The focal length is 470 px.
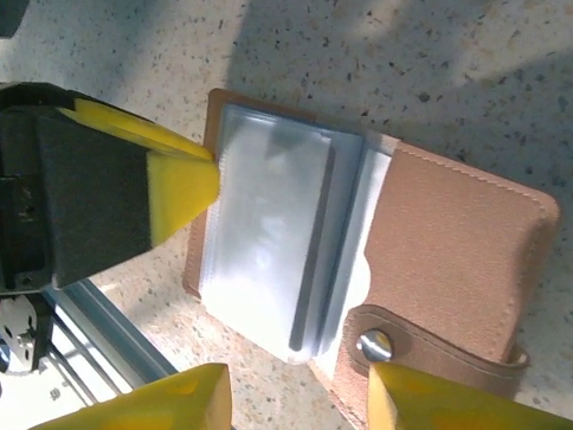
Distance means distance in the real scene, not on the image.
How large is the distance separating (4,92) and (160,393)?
138 mm

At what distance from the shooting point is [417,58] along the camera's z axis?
157 millimetres

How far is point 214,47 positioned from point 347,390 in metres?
0.160

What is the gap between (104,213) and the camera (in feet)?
0.511

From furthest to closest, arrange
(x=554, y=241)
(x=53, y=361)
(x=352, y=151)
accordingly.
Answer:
1. (x=53, y=361)
2. (x=352, y=151)
3. (x=554, y=241)

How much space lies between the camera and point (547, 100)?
13.5 centimetres

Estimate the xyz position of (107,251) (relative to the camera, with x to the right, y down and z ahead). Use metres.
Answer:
(-0.062, 0.013, 0.160)

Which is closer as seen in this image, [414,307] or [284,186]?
[414,307]

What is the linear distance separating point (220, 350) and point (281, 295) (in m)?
0.072

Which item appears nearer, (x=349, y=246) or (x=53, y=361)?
(x=349, y=246)

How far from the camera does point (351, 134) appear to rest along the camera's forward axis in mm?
165

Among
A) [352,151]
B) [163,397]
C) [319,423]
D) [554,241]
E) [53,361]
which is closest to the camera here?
[163,397]

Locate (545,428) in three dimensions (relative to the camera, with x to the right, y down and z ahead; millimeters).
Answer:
(36, 30, 63)

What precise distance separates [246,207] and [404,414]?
0.136 m

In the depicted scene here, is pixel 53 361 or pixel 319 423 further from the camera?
pixel 53 361

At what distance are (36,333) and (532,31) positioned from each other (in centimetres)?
38.7

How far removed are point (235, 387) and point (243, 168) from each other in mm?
117

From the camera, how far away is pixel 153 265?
0.269m

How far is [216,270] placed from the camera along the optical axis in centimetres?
21.8

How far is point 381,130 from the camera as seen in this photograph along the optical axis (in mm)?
169

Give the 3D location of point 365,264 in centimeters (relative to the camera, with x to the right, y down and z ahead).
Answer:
(2.8, 1.8, 16.4)

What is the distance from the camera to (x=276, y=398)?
0.222 meters

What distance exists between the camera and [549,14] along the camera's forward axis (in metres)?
0.131
